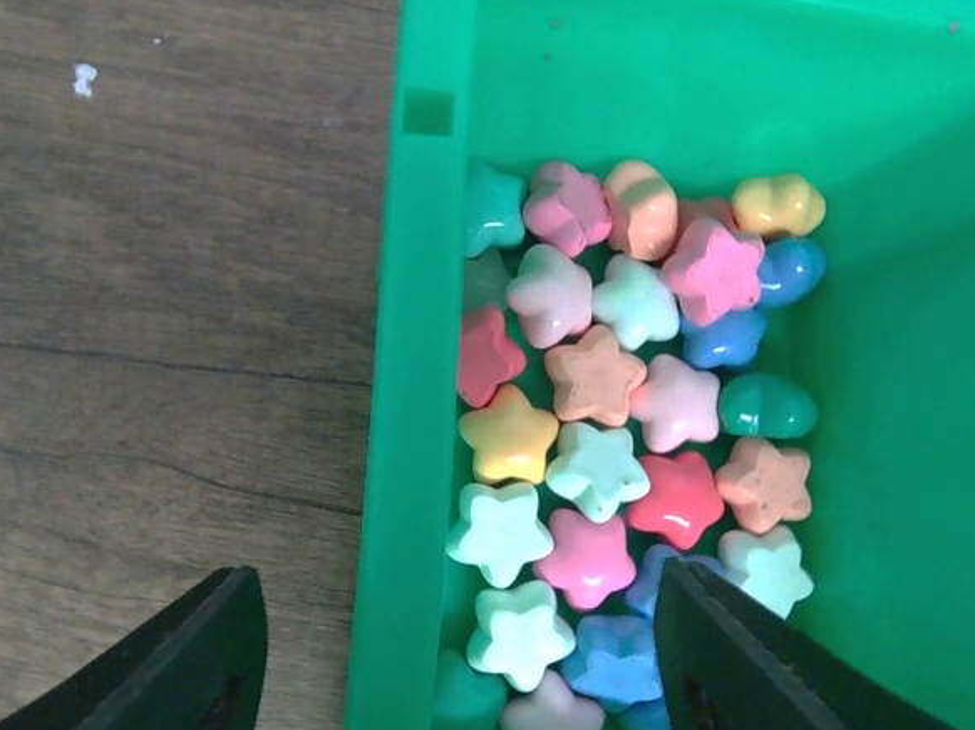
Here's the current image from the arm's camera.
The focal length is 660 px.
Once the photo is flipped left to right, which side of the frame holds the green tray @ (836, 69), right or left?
left

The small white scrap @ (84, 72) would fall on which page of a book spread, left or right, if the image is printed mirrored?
right

